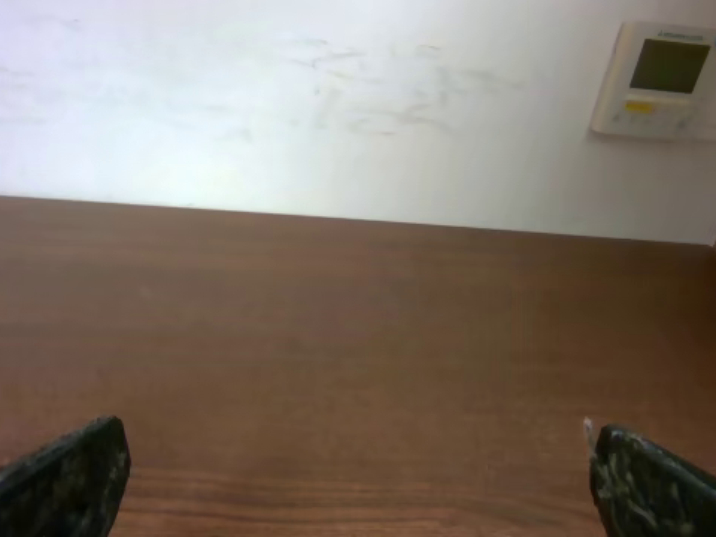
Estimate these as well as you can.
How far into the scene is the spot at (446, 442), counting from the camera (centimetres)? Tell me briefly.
The spot at (446, 442) has a depth from the camera of 31.9 centimetres.
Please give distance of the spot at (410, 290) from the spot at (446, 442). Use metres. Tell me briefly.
Between the spot at (410, 290) and the spot at (446, 442), the distance is 0.192 metres.
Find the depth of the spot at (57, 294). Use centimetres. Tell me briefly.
The spot at (57, 294) is at a depth of 42.2 centimetres.
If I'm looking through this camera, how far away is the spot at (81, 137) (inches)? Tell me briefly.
The spot at (81, 137) is at a depth of 22.5 inches.
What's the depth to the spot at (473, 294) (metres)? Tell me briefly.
The camera is separated from the spot at (473, 294) by 0.490 metres.
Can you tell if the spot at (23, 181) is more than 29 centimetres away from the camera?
yes
